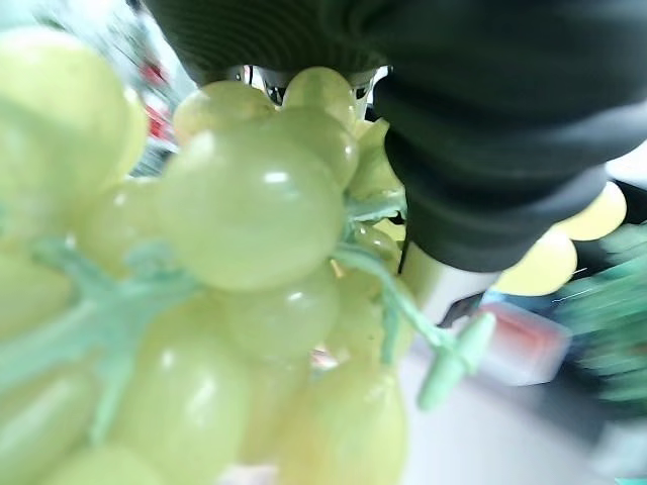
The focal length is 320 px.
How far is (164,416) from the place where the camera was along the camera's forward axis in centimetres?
6.4

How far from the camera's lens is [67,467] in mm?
66

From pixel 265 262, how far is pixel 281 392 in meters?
0.030

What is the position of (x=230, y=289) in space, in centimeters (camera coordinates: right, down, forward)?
(-2.4, 0.7, 7.7)

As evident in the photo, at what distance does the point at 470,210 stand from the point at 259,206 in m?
0.048

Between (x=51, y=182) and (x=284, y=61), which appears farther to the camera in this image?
(x=284, y=61)

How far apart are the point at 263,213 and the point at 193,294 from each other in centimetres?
2.7

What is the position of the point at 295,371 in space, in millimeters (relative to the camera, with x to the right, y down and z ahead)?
(-8, 26, 74)

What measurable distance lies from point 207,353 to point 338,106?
0.090 m

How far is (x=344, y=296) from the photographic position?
9.4 cm

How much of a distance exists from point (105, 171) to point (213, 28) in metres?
0.052

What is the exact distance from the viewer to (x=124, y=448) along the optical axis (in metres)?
0.069

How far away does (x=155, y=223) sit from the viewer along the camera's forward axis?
8.0 centimetres

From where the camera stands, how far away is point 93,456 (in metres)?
0.067

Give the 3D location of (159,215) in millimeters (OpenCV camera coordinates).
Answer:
(-41, -11, 77)

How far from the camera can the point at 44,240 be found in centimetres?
7.1

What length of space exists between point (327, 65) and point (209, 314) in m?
0.092

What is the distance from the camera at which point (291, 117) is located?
92 millimetres

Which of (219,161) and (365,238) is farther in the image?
(365,238)

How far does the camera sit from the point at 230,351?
76mm
